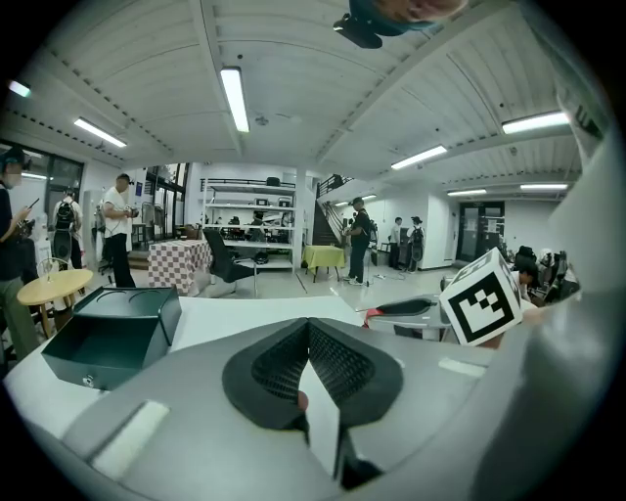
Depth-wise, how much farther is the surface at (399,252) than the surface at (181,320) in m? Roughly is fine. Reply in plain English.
Measured from the camera, the surface at (399,252) sits behind the surface at (181,320) by 4.0 m.
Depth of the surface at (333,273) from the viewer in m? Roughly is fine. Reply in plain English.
Measured from the camera, the surface at (333,273) is 3.5 m away.
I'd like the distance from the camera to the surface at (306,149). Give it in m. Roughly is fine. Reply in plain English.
From the lens, the surface at (306,149) is about 3.1 m away.
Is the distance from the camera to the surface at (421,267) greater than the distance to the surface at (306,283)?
Yes.
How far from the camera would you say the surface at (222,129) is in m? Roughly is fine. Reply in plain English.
From where the picture was taken, the surface at (222,129) is about 2.1 m away.
